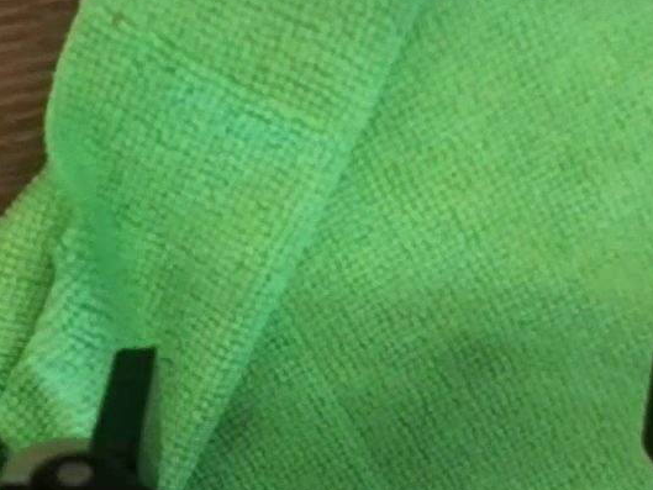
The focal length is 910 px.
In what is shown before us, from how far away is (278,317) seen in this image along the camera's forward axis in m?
0.198

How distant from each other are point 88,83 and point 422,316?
8.7 cm

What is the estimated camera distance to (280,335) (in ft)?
0.653

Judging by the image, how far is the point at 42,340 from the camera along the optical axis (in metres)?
0.179

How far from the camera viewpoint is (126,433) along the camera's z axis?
123mm

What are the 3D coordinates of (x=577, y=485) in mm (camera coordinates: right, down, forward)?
(59, 57, 219)

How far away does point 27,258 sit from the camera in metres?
0.181

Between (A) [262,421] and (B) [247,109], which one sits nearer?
(B) [247,109]

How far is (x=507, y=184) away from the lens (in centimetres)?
19.9

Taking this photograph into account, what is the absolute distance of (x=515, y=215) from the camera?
0.200 meters

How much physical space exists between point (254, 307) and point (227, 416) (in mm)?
32

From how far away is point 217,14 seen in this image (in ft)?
0.563

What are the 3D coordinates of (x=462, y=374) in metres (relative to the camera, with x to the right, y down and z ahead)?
(0.031, 0.030, 0.208)

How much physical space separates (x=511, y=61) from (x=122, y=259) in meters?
0.090

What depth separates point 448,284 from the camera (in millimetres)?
202

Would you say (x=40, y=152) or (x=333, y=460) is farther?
(x=333, y=460)

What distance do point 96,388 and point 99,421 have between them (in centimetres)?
5.8

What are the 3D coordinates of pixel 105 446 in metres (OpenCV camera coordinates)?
(-0.030, 0.027, 0.120)

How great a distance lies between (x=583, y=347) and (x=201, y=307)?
0.088m

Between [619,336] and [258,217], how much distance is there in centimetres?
8.9

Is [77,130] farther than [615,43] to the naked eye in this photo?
No
